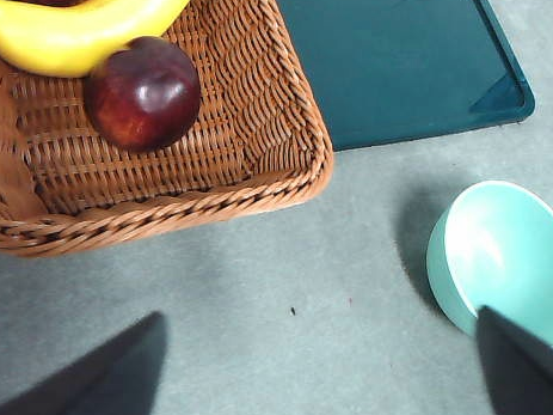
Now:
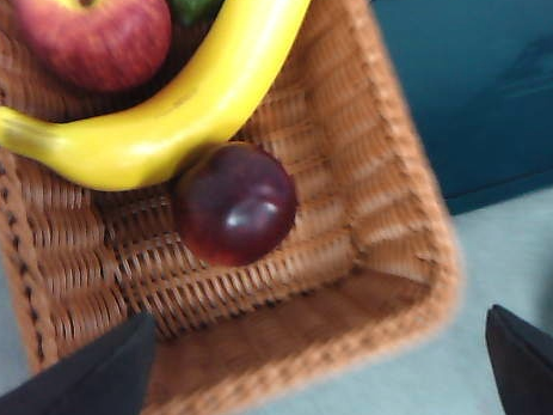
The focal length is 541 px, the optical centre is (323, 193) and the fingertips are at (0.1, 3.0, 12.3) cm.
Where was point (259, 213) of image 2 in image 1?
[169, 86]
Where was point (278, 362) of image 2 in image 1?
[183, 204]
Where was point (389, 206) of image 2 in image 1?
[278, 114]
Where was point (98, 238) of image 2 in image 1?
[12, 120]
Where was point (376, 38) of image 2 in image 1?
out of view
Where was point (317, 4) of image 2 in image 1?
out of view
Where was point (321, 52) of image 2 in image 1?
[223, 0]
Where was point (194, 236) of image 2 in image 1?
[109, 103]
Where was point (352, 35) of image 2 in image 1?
out of view
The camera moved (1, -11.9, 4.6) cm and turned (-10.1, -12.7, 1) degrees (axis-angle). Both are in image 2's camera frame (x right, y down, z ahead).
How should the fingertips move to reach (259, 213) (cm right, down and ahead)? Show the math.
Match in image 1: (169, 86)
Lens distortion: small
With the camera's turn undone = (169, 86) rotated by (10.1, 12.7, -1) degrees = (286, -10)
Parallax in y = -10 - 213 = -223 px
Pixels from centre = -10 - 193 = -203 px
Depth = (focal length * move down - pixels from centre * move ahead) / parallax = (541 * (-11.9) - (-203) * 4.6) / (-223) = (-6437.9 - (-933.8)) / (-223) = -5504.1 / (-223) = 24.7 cm
Right of the camera = (x - centre x) * depth / focal length = (259 - 323) * 24.7 / 541 = -2.9 cm
Down from the camera = (y - centre y) * depth / focal length = (213 - 193) * 24.7 / 541 = 0.9 cm
From the fingertips = (right, down, depth) - fingertips = (-2.9, 0.9, 24.7) - (0.1, 3.0, 12.3) = (-3.0, -2.1, 12.4) cm
Would the fingertips close on that exact spot? no
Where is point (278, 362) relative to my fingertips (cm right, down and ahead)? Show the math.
Match in image 1: (183, 204)
Lens distortion: small
With the camera's turn undone = (183, 204) rotated by (10.1, 12.7, -1) degrees = (305, 110)
Parallax in y = 110 - 362 = -252 px
Pixels from centre = 110 - 193 = -83 px
Depth = (focal length * move down - pixels from centre * move ahead) / parallax = (541 * (-11.9) - (-83) * 4.6) / (-252) = (-6437.9 - (-381.8)) / (-252) = -6056.1 / (-252) = 24.0 cm
Right of the camera = (x - centre x) * depth / focal length = (278 - 323) * 24.0 / 541 = -2.0 cm
Down from the camera = (y - centre y) * depth / focal length = (362 - 193) * 24.0 / 541 = 7.5 cm
From the fingertips = (right, down, depth) - fingertips = (-2.0, 7.5, 24.0) - (0.1, 3.0, 12.3) = (-2.1, 4.5, 11.7) cm
Would the fingertips close on that exact spot? no
